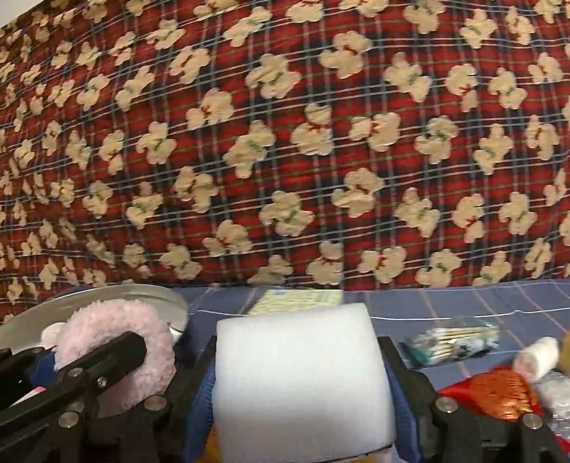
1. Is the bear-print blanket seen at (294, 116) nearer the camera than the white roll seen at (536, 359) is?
No.
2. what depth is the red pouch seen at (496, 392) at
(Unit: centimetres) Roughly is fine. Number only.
17
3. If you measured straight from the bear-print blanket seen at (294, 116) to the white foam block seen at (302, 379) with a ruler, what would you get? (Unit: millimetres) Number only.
393
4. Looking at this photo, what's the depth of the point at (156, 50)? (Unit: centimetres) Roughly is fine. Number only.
44
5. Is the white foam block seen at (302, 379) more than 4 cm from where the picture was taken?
Yes.
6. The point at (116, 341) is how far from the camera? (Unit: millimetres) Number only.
124
